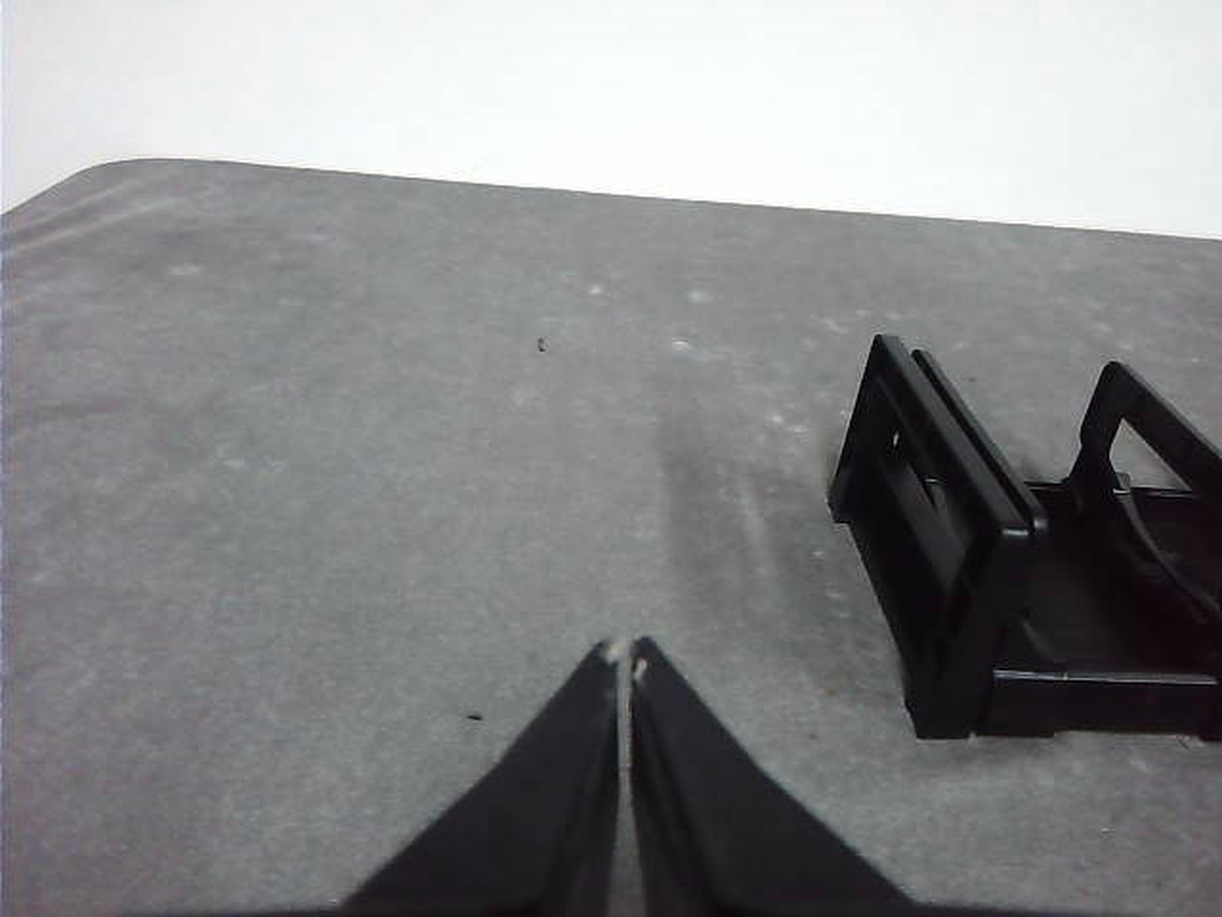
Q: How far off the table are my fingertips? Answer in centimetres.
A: The drop is 11.6 centimeters.
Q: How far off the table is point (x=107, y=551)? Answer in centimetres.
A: It's 0.0 centimeters up.
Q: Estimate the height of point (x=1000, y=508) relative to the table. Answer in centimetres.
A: Its height is 7.9 centimeters.
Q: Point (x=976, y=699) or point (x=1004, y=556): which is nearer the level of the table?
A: Point (x=976, y=699) is lower.
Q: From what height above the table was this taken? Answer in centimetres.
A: It's 20.9 centimeters up.
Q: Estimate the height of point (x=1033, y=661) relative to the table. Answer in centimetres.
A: Its height is 2.6 centimeters.
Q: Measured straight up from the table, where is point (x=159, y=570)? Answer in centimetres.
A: It's 0.0 centimeters up.
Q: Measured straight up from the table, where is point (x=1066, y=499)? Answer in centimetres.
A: It's 1.6 centimeters up.
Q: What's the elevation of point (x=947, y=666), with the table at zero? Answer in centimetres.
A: It's 2.8 centimeters up.
